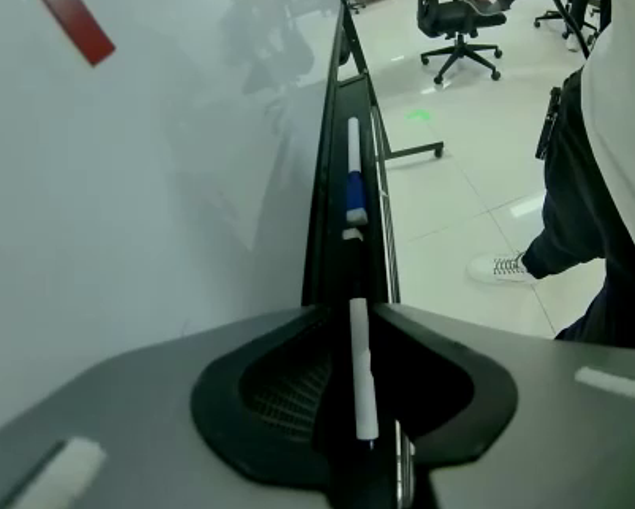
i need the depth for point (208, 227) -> approx. 8.2 cm
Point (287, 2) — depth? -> approx. 14.2 cm
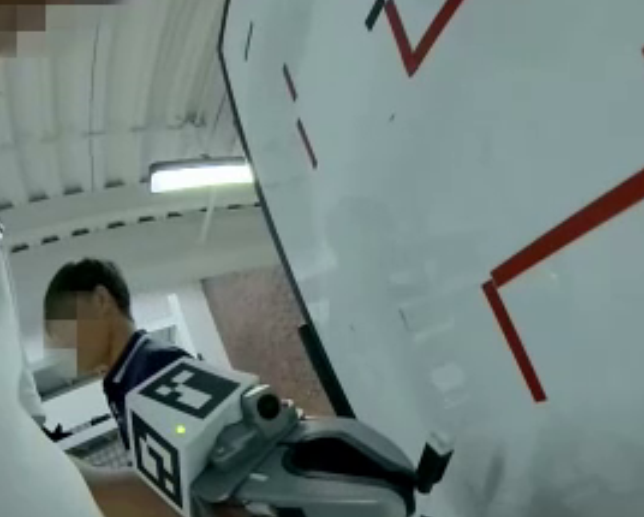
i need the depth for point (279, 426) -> approx. 25.4 cm
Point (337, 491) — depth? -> approx. 18.4 cm
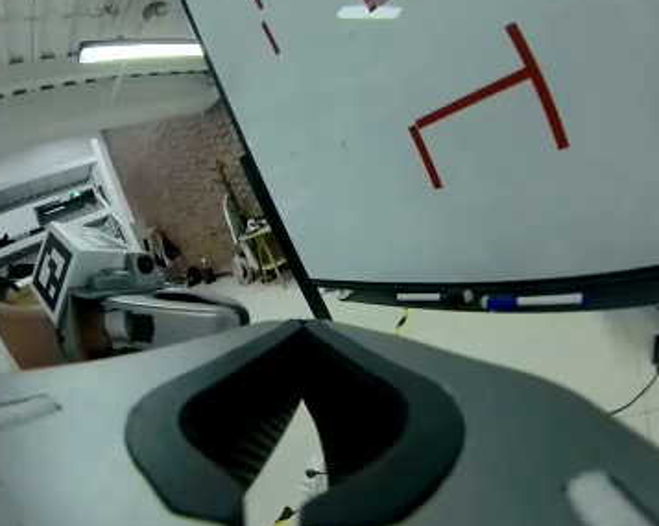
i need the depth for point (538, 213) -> approx. 25.4 cm
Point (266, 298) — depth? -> approx. 300.2 cm
